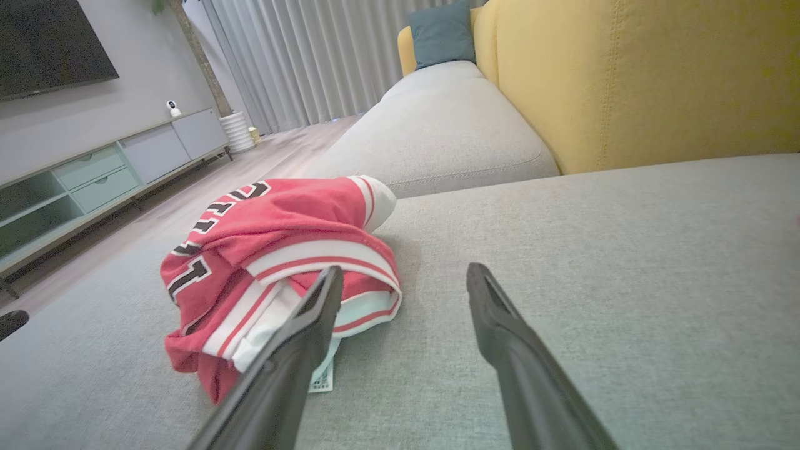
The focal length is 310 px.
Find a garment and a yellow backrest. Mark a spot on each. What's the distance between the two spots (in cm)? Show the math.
Garment: at (275, 263), depth ~ 17.1 cm
Yellow backrest: at (644, 75), depth ~ 38.4 cm
Gap across the image ~ 45.0 cm
Depth gap = 38.4 - 17.1 = 21.3 cm
Total distance = sqrt(gap across the image**2 + depth gap**2) = sqrt(45.0**2 + 21.3**2) = 49.8 cm
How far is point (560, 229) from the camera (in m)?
0.26
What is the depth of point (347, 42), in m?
3.23
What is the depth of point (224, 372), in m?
0.19
